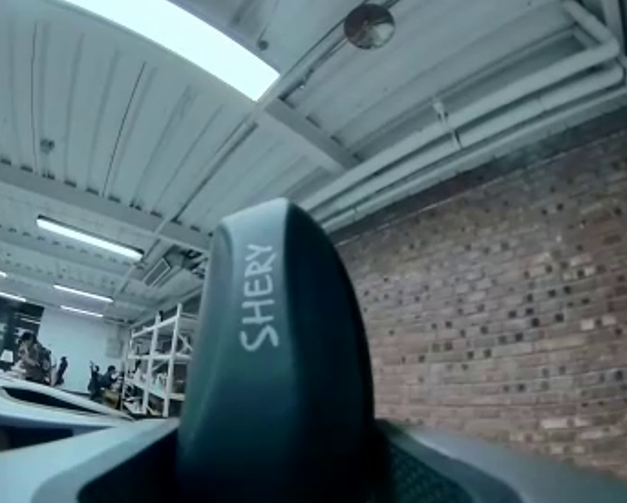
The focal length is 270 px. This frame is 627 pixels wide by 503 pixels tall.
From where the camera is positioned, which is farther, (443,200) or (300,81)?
(443,200)

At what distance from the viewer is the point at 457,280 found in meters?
1.504

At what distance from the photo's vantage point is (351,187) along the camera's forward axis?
6.218 feet

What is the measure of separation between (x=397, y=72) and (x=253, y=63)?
0.878 meters

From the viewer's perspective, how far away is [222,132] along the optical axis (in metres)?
1.868

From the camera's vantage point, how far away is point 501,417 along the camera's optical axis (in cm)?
107.3

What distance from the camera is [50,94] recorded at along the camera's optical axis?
4.280 ft

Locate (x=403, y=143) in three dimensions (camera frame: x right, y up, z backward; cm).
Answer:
(51.2, 61.4, -153.4)

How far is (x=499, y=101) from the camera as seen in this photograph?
1196mm

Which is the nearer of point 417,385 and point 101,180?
point 417,385

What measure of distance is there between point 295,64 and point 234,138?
2.275 feet

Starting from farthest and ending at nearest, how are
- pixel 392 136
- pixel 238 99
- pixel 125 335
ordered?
1. pixel 125 335
2. pixel 392 136
3. pixel 238 99

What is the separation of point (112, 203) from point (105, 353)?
3231 millimetres

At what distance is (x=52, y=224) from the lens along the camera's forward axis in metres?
2.036

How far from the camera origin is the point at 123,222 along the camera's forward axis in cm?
241.4

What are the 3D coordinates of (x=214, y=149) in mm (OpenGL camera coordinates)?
(-739, 803, -2003)

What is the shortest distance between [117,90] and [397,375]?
2523 millimetres

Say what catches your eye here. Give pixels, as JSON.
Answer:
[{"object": "dark case", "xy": [269, 399]}]
